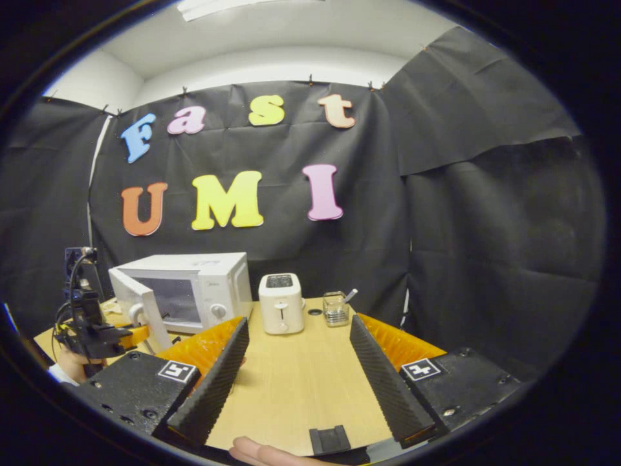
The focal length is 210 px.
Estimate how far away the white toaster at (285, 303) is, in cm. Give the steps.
True size ≈ 12.6 cm
Edge pixels: (260, 306), (303, 301)
Size in pixels = sqrt((303 - 260)^2 + (306 - 301)^2) = 43 px
Distance from the camera = focal length * true size / size in pixels = 210 * 12.6 / 43 = 61.5 cm
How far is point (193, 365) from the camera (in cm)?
7.5
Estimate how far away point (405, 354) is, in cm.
8.3
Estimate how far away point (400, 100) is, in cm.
78.5
